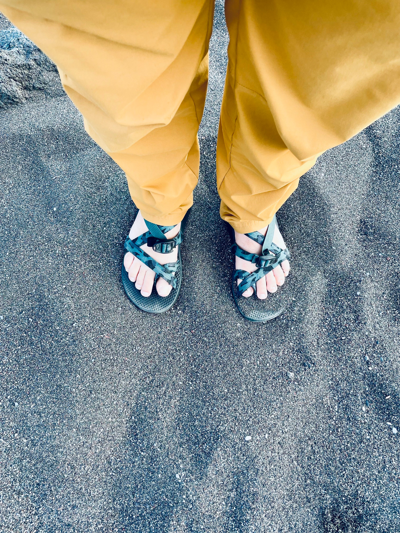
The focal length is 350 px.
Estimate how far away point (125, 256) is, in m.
0.623
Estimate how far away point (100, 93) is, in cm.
31.3
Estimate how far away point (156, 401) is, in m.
0.556
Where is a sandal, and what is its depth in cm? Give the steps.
Position in the image: (250, 279)
Edges: (256, 320), (273, 216)
Size in the image = √((273 − 256)² + (320 − 216)²) = 105 px
True size ≈ 18.5 cm
Depth = focal length × true size ÷ size in the image = 350 × 18.5 ÷ 105 = 61.7 cm
